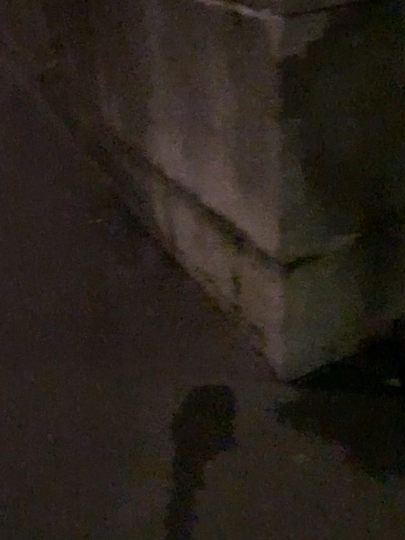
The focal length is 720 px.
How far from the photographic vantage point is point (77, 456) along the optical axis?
5.42 ft

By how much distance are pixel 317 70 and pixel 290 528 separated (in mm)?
923

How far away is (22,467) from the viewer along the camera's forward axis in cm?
164

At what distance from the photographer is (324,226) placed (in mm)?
1620

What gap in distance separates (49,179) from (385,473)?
1.65m

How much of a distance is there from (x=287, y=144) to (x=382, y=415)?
672 millimetres

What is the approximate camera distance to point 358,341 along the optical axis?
1.88 meters

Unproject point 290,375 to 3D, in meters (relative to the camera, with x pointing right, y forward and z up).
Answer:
(0.21, 1.78, -0.26)

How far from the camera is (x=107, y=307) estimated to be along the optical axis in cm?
208

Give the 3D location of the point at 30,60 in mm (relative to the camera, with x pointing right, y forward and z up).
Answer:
(-764, 3100, 927)

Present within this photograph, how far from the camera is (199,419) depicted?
1.72m

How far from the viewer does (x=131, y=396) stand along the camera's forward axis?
180cm

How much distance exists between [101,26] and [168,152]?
538mm

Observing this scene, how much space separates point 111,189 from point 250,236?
0.97 m

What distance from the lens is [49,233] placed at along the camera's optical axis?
94.0 inches

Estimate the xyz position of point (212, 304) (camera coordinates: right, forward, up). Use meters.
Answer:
(0.03, 2.02, -0.10)

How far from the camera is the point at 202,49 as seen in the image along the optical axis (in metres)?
1.66
